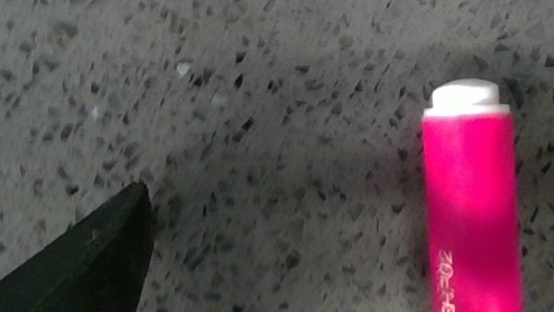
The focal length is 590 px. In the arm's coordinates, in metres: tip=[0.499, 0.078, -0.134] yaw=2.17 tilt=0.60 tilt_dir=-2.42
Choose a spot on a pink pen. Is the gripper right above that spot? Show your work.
Pink pen: at (475, 238)
Going straight down, the gripper lands at: (376, 178)
Gap right in the picture ≈ 0.015 m
Gap up in the picture ≈ -0.008 m
Picture right, in the arm's axes = (cos(yaw), sin(yaw)) = (cos(2.17), sin(2.17)) = (-0.564, 0.826)
Picture up, in the arm's axes = (-sin(yaw), cos(yaw)) = (-0.826, -0.564)
Move = gap right * picture right + gap up * picture up = 0.015 * (-0.564, 0.826) + (-0.008) * (-0.826, -0.564) = (-0.002, 0.017) m
New position = tip + move = (0.499, 0.078) + (-0.002, 0.017) = (0.497, 0.095) m
Length of the move = sqrt((-0.002)^2 + 0.017^2) = 0.017 m
Lined up (within 0.02 m)? 0.017 < 0.02, so yes
